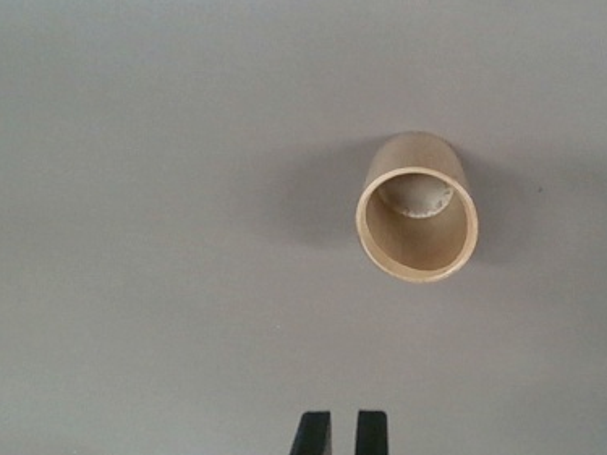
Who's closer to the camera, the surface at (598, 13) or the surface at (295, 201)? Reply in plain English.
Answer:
Between the surface at (598, 13) and the surface at (295, 201), the one closer to the camera is the surface at (598, 13).
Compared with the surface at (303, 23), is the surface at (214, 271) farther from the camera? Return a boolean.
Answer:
true
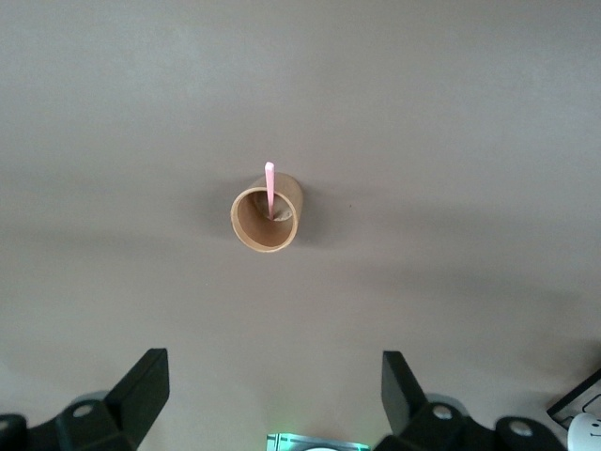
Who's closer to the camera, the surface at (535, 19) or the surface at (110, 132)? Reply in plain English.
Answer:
Between the surface at (535, 19) and the surface at (110, 132), the one closer to the camera is the surface at (535, 19).
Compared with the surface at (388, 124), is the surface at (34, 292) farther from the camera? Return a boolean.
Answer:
true
